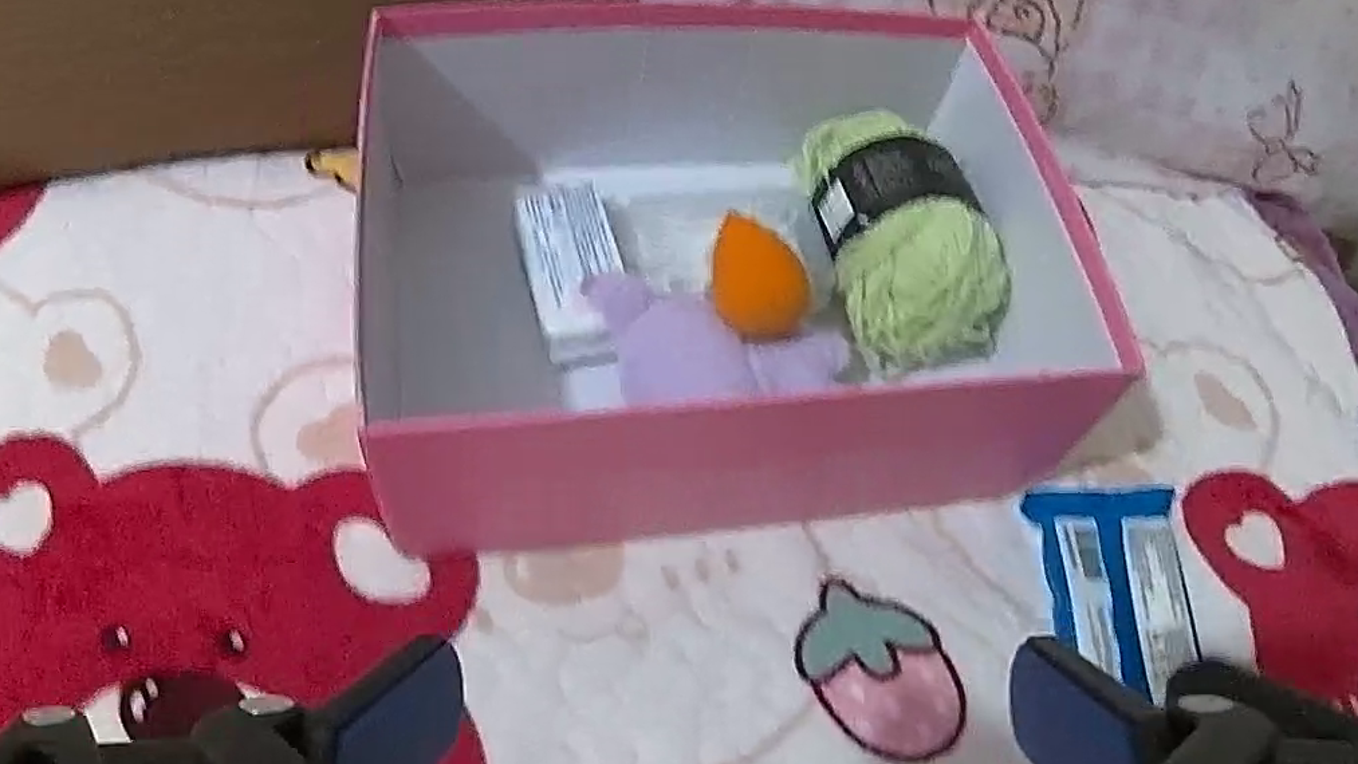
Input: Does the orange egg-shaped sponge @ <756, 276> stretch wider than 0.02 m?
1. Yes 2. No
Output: 1
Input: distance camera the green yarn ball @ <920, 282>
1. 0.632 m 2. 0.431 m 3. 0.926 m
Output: 2
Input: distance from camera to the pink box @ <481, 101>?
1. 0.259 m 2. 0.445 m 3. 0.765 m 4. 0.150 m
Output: 2
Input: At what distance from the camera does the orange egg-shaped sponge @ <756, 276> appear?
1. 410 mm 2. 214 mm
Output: 1
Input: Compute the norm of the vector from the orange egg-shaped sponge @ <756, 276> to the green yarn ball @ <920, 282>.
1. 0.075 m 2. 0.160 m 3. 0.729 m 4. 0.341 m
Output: 1
